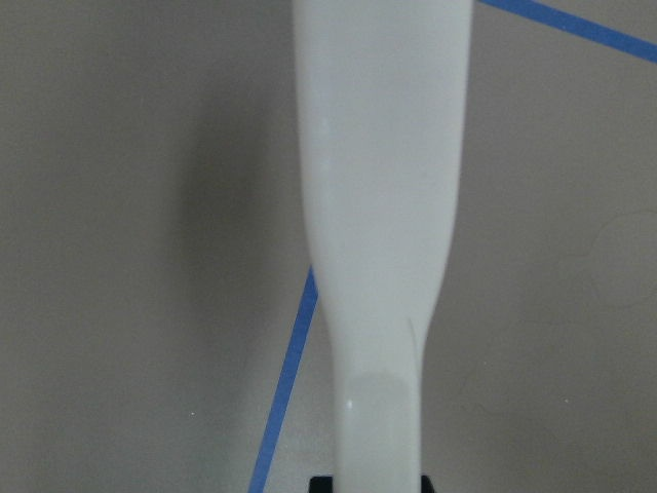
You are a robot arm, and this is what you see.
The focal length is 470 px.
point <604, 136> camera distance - 30.3 cm.
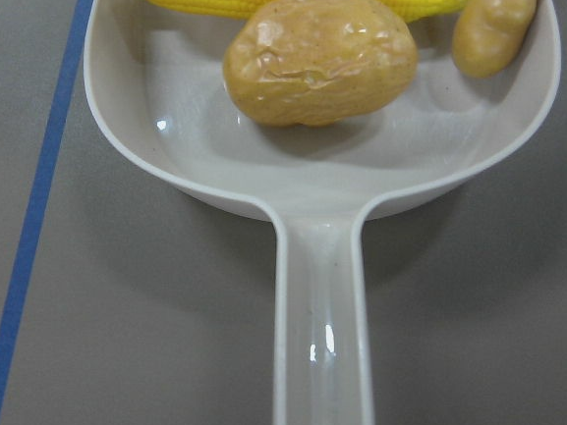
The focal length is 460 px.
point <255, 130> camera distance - 24.1 cm.
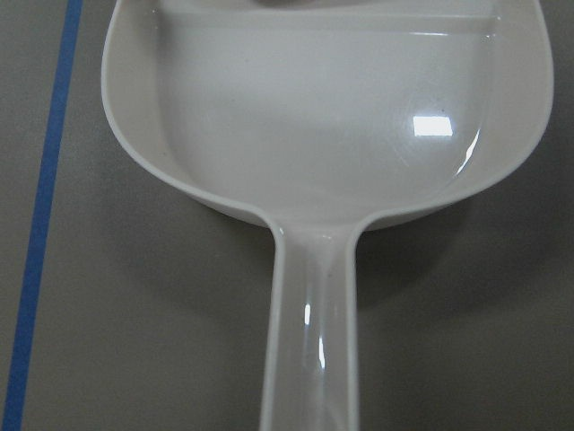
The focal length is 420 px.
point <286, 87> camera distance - 24.6 cm.
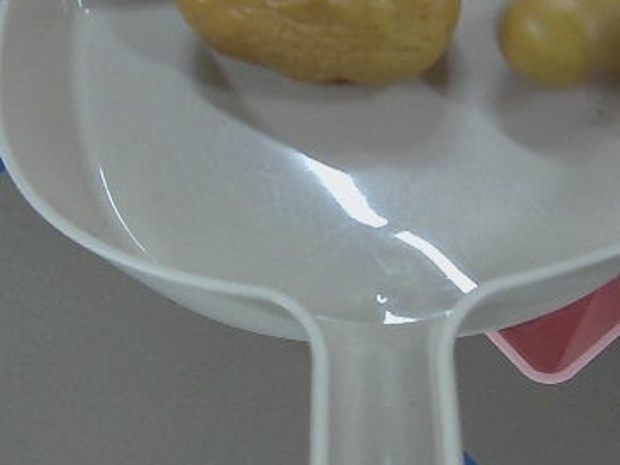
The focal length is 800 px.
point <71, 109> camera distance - 24.5 cm.
